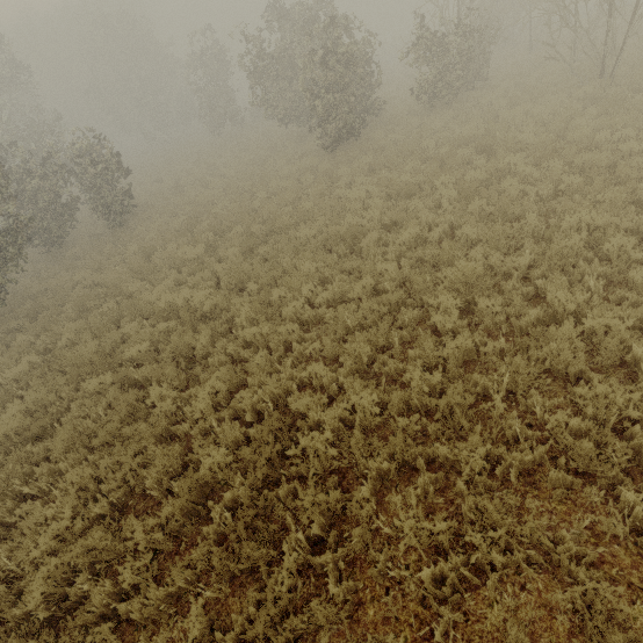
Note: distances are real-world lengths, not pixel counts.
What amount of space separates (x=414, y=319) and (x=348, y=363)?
1.60 metres

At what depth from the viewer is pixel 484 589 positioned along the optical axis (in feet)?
12.1

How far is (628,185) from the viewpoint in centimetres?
738

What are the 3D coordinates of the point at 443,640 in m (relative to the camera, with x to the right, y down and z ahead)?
(1.14, 2.94, 3.49)

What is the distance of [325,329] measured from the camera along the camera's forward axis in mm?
7605

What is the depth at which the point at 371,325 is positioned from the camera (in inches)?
275

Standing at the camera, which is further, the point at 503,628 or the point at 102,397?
the point at 102,397

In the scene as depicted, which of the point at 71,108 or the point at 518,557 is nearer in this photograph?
the point at 518,557

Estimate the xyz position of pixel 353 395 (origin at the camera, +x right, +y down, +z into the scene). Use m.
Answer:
(0.50, 1.12, 5.73)

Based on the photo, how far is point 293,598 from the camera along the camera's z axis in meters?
4.21

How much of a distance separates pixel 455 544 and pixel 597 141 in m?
10.9

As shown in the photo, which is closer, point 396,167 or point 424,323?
point 424,323

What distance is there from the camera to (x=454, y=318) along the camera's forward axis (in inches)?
242

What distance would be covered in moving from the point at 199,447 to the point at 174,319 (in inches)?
184

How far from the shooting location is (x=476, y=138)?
491 inches

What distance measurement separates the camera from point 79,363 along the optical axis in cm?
906

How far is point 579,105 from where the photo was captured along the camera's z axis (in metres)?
11.7

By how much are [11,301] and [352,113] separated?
15.6 meters

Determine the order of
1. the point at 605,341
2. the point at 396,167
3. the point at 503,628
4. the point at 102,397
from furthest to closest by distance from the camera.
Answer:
1. the point at 396,167
2. the point at 102,397
3. the point at 605,341
4. the point at 503,628

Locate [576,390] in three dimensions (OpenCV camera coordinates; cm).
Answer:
(306, 82, 432)

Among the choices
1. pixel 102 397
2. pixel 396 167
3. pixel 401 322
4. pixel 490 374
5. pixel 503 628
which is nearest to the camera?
pixel 503 628

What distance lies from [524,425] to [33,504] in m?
7.89

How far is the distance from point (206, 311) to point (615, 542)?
8227 mm
